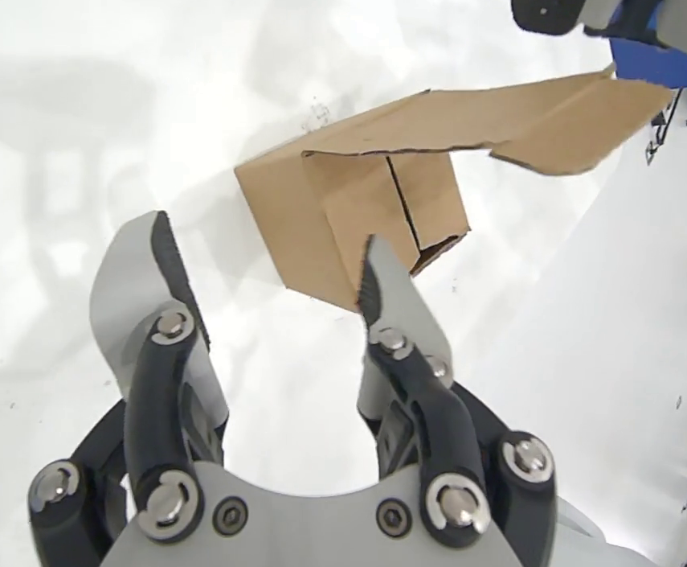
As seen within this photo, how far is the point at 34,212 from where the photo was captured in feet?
0.521

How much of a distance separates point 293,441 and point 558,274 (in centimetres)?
198.7

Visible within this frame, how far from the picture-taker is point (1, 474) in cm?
17.2

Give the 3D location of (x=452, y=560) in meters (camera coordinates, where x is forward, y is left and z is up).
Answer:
(0.060, -0.016, -0.041)

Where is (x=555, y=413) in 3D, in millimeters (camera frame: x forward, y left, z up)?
(2224, -1153, -705)

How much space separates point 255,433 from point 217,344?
7.1cm

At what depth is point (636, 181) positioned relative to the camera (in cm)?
232.7

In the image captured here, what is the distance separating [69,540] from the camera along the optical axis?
0.062 m

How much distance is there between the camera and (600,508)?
3.081 metres

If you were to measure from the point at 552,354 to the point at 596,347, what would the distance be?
1.848 feet

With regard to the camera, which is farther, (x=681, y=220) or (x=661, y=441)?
(x=661, y=441)

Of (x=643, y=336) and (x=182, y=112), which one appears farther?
(x=643, y=336)

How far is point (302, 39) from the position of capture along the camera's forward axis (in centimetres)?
22.0

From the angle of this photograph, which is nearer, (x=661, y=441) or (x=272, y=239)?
(x=272, y=239)

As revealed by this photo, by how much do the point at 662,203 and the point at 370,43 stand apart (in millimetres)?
3233

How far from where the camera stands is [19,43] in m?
0.141

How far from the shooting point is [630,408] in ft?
9.971
